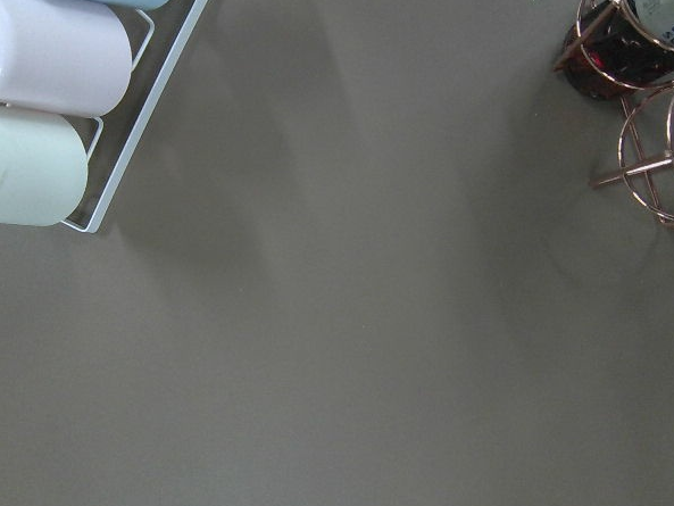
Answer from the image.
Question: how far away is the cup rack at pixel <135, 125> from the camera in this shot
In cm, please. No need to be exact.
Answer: 42 cm

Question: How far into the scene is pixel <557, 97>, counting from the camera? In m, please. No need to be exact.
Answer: 0.40 m

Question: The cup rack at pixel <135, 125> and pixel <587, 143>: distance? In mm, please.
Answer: 345 mm

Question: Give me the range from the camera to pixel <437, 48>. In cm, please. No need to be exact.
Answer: 40 cm

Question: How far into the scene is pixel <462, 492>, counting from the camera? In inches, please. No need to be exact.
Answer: 16 in

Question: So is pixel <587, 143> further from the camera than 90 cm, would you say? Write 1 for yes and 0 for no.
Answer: 0

